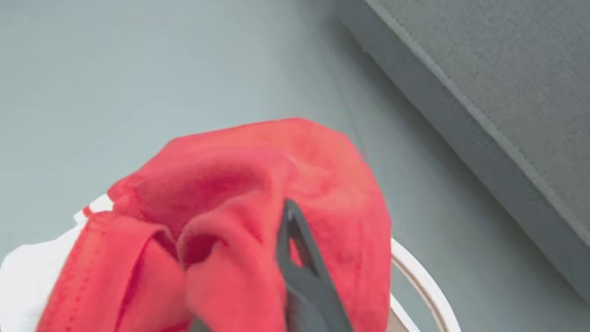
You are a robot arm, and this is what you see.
Operator: in the picture how much farther away pixel (x=397, y=111) is than pixel (x=573, y=14)
Robot: Close to 24.1 cm.
Operator: Please compute the straight-line distance between pixel (x=554, y=124) and pixel (x=40, y=150).
Robot: It's about 46.0 cm.
Operator: What depth would a depth sensor at the camera report for pixel (x=484, y=134)?
Robot: Close to 38.9 cm.
Operator: Report the depth value at pixel (x=144, y=66).
Robot: Depth: 48.2 cm.
Operator: Is pixel (x=40, y=150) in excess of 52 cm from the lens?
Robot: No
Operator: How far away does pixel (x=554, y=124) sit from the point where this was shot?
Robot: Looks like 32.7 cm.
Operator: Is pixel (x=496, y=301) nearer than 26 cm to the camera or not?
Robot: No
Operator: Report the point-to-point distance between pixel (x=496, y=301) and pixel (x=484, y=134).
Robot: My estimate is 17.6 cm.
